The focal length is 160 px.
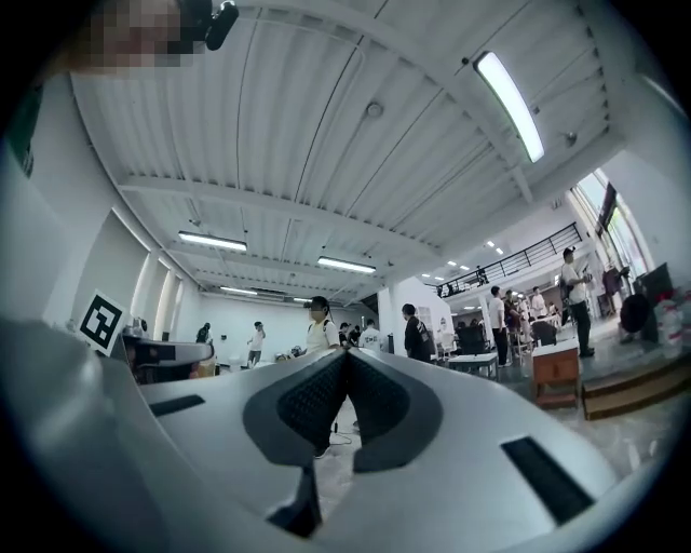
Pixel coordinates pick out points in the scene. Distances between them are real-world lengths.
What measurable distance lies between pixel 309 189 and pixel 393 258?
96.71 inches

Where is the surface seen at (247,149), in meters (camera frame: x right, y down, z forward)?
(-1.039, -1.203, 1.284)

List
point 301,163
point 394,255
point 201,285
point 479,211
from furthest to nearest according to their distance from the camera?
point 201,285
point 394,255
point 479,211
point 301,163

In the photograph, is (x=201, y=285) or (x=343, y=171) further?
(x=201, y=285)

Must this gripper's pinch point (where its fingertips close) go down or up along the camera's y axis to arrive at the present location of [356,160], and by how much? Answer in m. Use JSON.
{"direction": "up", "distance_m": 1.180}

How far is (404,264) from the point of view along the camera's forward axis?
12.917ft

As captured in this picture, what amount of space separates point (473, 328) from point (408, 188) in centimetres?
288.1

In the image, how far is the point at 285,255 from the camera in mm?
3421

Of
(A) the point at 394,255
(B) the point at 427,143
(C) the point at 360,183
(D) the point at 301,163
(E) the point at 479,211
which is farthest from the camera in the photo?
(A) the point at 394,255

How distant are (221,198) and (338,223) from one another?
5.123ft

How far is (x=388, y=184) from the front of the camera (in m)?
1.823

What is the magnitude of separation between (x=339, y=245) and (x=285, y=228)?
1.060m

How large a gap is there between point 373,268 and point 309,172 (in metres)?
2.211

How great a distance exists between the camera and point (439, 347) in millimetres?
4712

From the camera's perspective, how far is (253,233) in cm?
262.1

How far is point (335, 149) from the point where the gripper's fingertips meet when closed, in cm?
179.5

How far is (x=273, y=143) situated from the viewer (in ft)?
4.191

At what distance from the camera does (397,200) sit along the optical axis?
2.066m

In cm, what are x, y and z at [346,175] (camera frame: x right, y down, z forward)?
(-4.1, -104.7, 171.3)

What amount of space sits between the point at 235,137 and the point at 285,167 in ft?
2.010

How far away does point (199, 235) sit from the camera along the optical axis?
2050 millimetres

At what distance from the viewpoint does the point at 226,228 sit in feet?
7.865

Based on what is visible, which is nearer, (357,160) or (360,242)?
(357,160)

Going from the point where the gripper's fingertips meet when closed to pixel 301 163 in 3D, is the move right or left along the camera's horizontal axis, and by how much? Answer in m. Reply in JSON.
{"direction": "left", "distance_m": 0.506}

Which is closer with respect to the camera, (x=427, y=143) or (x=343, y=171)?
(x=427, y=143)

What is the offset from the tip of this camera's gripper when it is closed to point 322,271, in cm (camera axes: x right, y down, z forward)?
(-69.0, 5.6, 400.5)

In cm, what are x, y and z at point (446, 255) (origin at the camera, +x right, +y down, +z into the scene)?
(197.9, -24.3, 303.8)
